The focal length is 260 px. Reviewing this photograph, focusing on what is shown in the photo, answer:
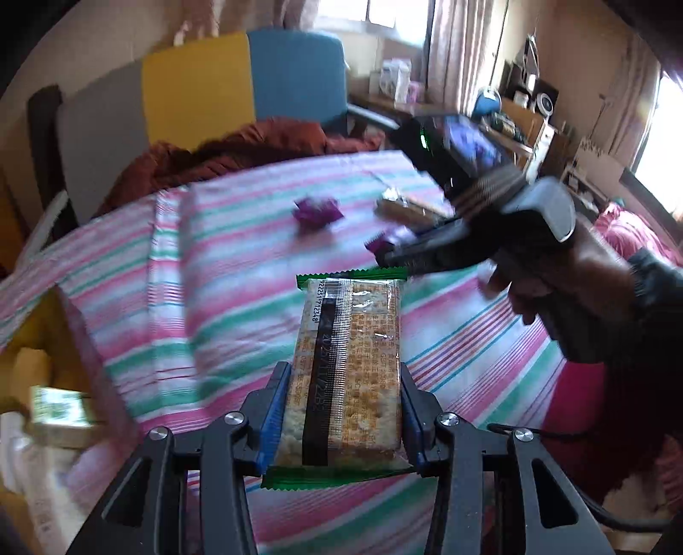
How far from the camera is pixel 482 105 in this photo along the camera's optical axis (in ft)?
4.223

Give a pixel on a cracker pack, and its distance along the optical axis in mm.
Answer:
(350, 367), 105 mm

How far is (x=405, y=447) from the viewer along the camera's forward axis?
0.083m

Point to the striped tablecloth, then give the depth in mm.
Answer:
[239,299], 225 mm

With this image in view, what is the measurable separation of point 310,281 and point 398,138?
105 millimetres

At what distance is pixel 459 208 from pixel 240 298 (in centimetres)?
19.1

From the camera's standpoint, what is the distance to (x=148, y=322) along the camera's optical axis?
198mm

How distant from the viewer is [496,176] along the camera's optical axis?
4.72 inches

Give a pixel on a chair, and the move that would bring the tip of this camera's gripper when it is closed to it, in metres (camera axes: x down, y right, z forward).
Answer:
(239, 94), offset (-0.722, -0.337, 0.502)

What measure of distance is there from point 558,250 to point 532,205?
0.026m

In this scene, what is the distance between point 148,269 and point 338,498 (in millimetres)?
288

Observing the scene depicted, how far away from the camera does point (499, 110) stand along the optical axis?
135.0 cm

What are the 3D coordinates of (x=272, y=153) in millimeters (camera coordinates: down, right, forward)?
(-295, -137, 458)

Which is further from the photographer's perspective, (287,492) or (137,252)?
(137,252)

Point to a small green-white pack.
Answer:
(60, 410)

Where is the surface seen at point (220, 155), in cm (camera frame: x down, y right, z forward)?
(-29.9, -24.7, 44.4)

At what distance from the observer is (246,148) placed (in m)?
0.449

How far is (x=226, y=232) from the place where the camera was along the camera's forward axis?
0.925 ft

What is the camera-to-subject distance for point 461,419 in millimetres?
74

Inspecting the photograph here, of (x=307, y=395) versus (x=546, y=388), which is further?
(x=546, y=388)

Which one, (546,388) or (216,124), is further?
(216,124)
